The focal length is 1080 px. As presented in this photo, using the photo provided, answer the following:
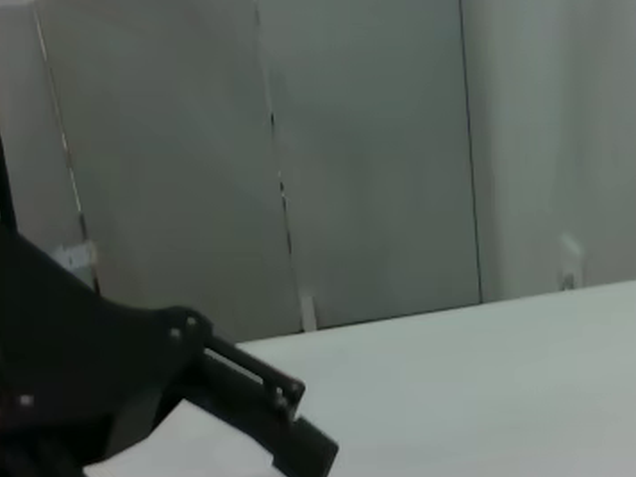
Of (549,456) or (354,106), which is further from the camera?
(354,106)

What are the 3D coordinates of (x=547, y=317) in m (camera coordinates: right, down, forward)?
(0.145, 0.050, 0.677)

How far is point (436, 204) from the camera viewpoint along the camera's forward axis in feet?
6.51

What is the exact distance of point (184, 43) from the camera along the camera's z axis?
1.83m

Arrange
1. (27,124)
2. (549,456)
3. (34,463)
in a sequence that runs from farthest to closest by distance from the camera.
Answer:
1. (27,124)
2. (549,456)
3. (34,463)

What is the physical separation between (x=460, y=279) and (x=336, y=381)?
1.45 metres

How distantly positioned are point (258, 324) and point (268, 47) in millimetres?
521

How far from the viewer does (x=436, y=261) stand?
2.03 m

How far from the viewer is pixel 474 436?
55.2cm

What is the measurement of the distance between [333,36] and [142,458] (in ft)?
4.53

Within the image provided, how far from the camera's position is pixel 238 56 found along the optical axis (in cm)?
184.8

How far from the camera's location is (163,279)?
1.99 meters

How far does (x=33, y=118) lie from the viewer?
5.960ft

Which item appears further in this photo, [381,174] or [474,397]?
[381,174]

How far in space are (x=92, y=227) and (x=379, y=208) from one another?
0.51m

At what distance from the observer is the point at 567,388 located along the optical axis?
588mm

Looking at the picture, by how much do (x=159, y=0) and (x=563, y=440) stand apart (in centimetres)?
139.9

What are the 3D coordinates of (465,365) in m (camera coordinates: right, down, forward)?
(0.086, 0.074, 0.626)

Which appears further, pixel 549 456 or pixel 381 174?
pixel 381 174

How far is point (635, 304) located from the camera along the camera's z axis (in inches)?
26.86

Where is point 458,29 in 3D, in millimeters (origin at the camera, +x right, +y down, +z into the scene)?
(245, -366, 1878)

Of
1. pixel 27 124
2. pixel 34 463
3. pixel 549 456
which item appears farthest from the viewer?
pixel 27 124

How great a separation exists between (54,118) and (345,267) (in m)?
0.57
